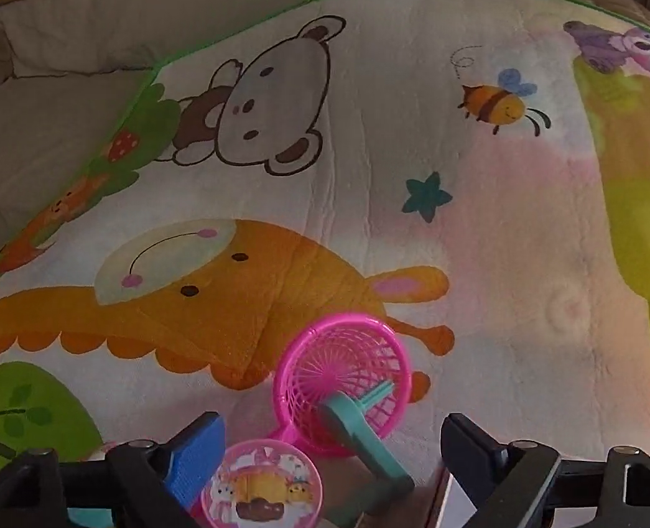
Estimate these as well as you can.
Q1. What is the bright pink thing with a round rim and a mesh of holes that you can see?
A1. It is a pink plastic toy basket or net with a lattice of holes.

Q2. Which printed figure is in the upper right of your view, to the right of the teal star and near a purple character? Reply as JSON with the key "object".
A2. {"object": "bee"}

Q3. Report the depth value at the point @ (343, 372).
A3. 248 mm

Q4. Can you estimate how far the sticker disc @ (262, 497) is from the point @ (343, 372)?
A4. 84 mm

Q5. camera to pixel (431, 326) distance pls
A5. 331 mm

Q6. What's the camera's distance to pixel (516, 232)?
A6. 347 mm

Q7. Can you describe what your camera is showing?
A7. Your gripper is over a colorful mat printed with cartoon animals, with a few pink and teal plastic toys lying between its jaws.

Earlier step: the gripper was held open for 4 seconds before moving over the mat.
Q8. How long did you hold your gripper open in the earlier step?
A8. 4 seconds

